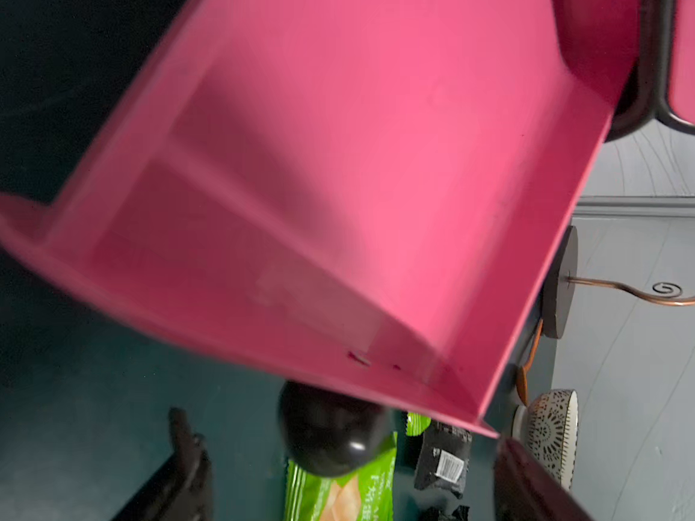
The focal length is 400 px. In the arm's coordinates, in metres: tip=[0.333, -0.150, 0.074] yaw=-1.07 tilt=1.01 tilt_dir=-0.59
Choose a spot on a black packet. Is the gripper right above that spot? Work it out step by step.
Black packet: at (447, 443)
Going straight down, the gripper lands at: (191, 389)
Offset right in the image ~ 0.175 m
Offset up in the image ~ -0.093 m
Image right, in the arm's axes = (cos(yaw), sin(yaw)) = (cos(-1.07), sin(-1.07)) = (0.480, -0.877)
Image up, in the arm's axes = (-sin(yaw), cos(yaw)) = (0.877, 0.480)
Move = offset right * image right + offset up * image up = 0.175 * (0.480, -0.877) + (-0.093) * (0.877, 0.480) = (0.002, -0.198) m
Goal = tip + move = (0.333, -0.150) + (0.002, -0.198) = (0.335, -0.348) m
Length of the move = sqrt(0.002**2 + (-0.198)**2) = 0.198 m
Lined up (within 0.02 m)? 0.198 >= 0.02, so no
